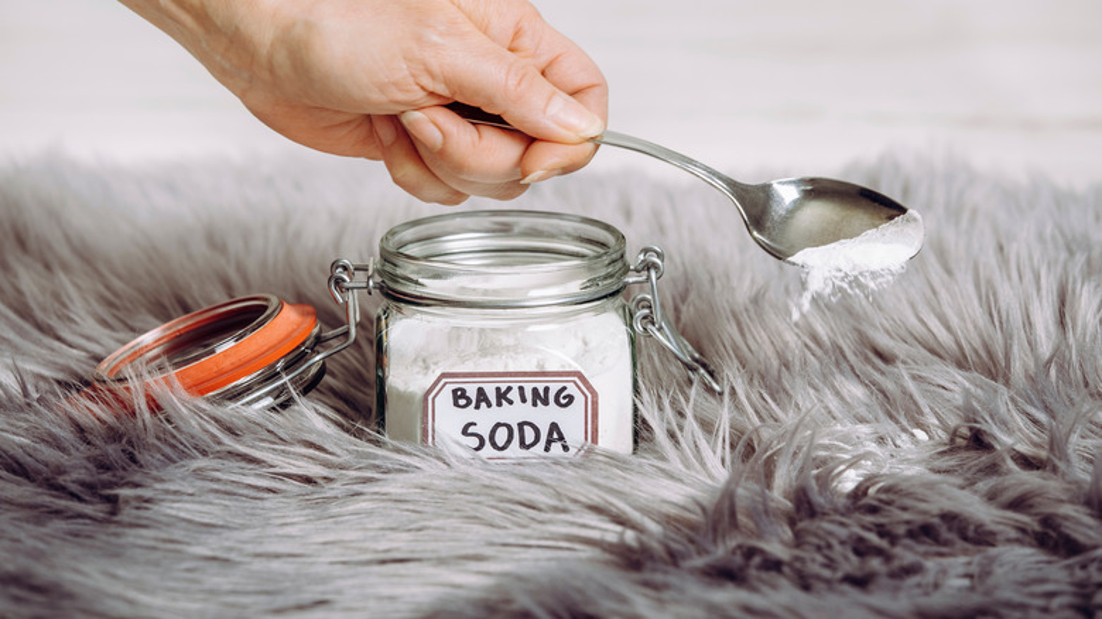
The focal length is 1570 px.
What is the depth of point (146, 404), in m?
0.542
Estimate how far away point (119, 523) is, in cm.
49.6
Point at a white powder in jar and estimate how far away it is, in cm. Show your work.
Position in the image: (512, 355)
Endpoints: (384, 361), (633, 366)
Span in the image = √((633 − 384)² + (366 − 361)²) = 249 px
Physical span ≈ 8.5 cm
Distance from the camera = focal length × physical span ÷ span in the image = 1570 × 8.5 ÷ 249 = 53.6 cm
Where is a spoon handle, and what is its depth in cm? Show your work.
Position in the image: (627, 144)
Endpoints: (447, 105), (743, 187)
Span in the image = √((743 − 447)² + (187 − 105)²) = 307 px
Physical span ≈ 11.8 cm
Distance from the camera = focal length × physical span ÷ span in the image = 1570 × 11.8 ÷ 307 = 60.3 cm
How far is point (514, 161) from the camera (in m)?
0.619
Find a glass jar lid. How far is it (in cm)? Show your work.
Position in the image: (225, 351)
Endpoints: (95, 370), (318, 339)
Span in the image = √((318 − 95)² + (370 − 339)²) = 225 px
Physical span ≈ 8.1 cm
Distance from the camera = focal length × physical span ÷ span in the image = 1570 × 8.1 ÷ 225 = 56.5 cm
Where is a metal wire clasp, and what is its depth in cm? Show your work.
Position in the image: (659, 320)
Endpoints: (636, 257), (718, 393)
Span in the image = √((718 − 636)² + (393 − 257)²) = 159 px
Physical span ≈ 5.8 cm
Distance from the camera = focal length × physical span ÷ span in the image = 1570 × 5.8 ÷ 159 = 57.3 cm
